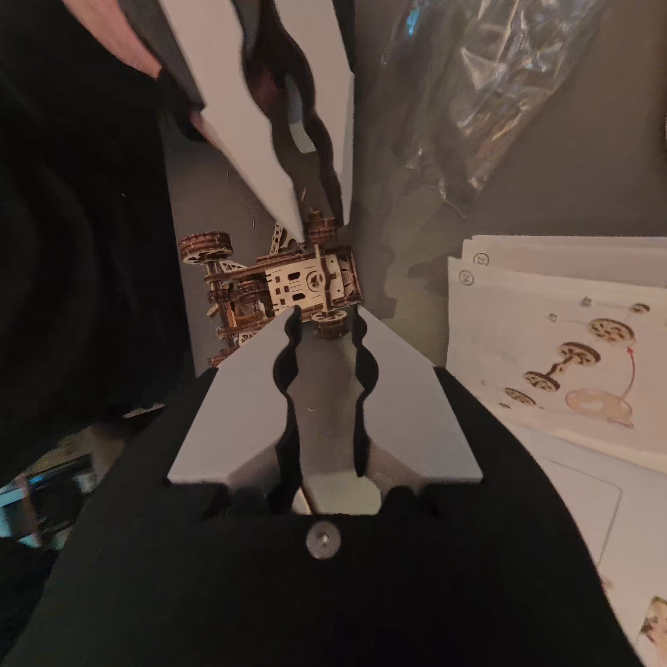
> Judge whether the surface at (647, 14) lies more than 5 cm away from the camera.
Yes.
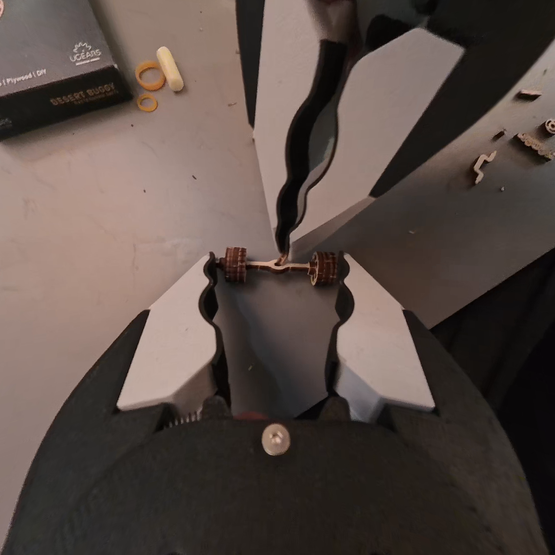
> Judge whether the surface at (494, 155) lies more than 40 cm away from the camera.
No.
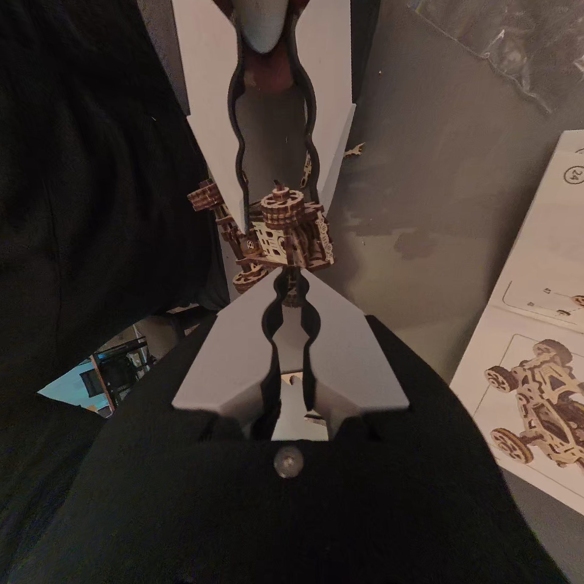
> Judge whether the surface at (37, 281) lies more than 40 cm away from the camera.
No.
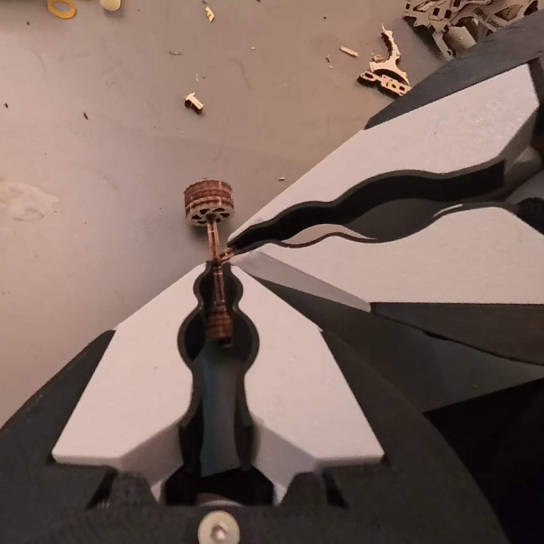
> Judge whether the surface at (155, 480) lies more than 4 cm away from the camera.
Yes.
